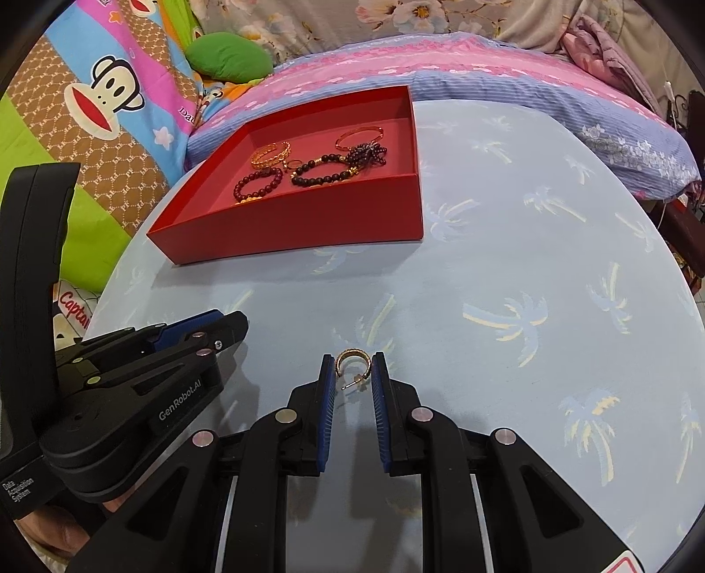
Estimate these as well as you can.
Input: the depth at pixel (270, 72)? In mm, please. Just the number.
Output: 740
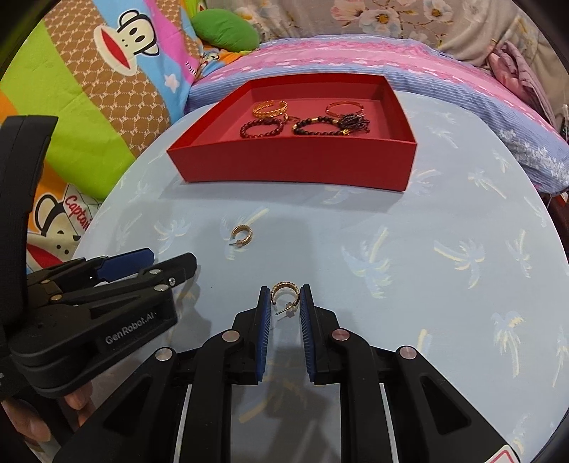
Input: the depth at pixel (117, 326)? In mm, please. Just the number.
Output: 62
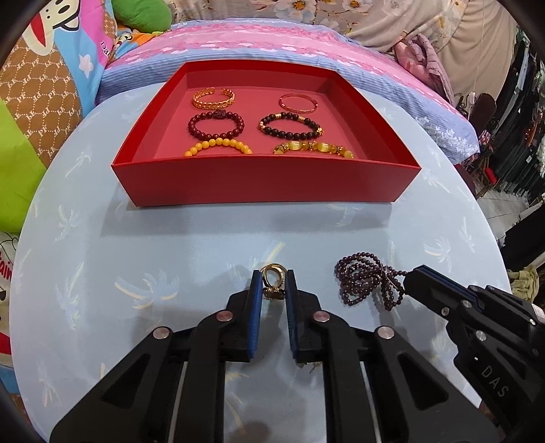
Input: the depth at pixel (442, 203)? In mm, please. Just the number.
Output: 205
